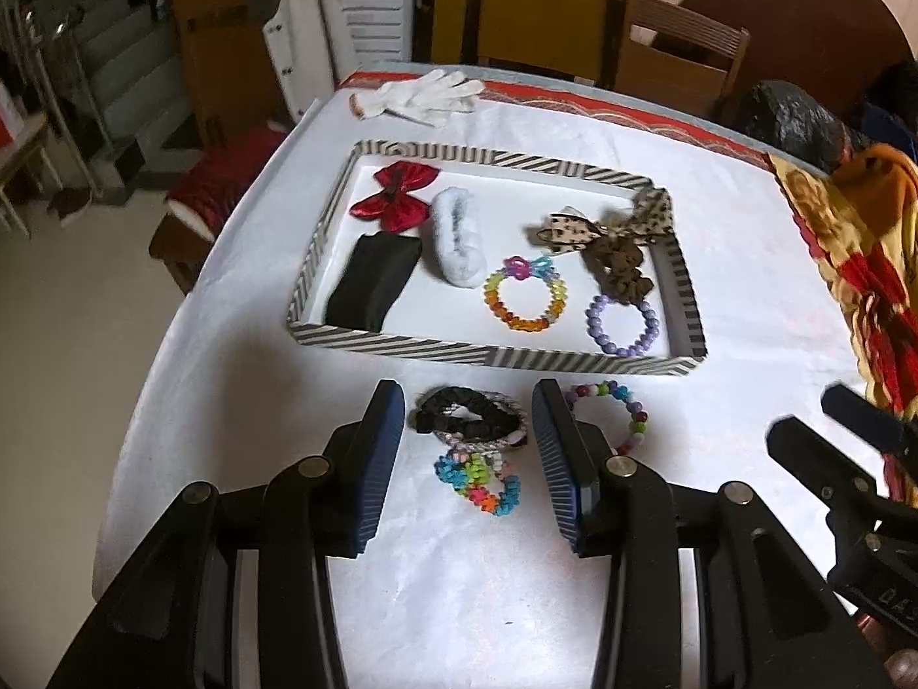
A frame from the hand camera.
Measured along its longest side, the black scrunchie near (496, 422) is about 7.0 centimetres.
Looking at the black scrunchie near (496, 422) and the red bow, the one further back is the red bow.
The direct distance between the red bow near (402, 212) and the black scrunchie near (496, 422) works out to 20.1 centimetres.
